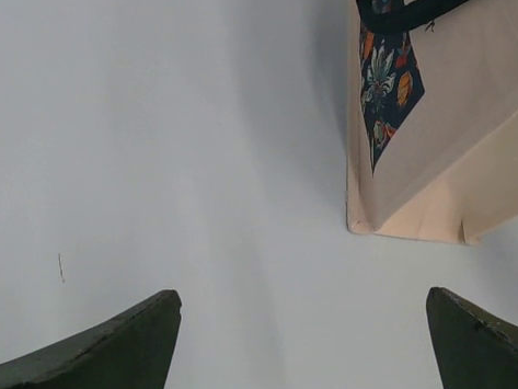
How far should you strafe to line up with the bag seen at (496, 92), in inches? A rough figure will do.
right by 4 in
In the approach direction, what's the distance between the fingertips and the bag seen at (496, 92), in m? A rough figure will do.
0.15 m
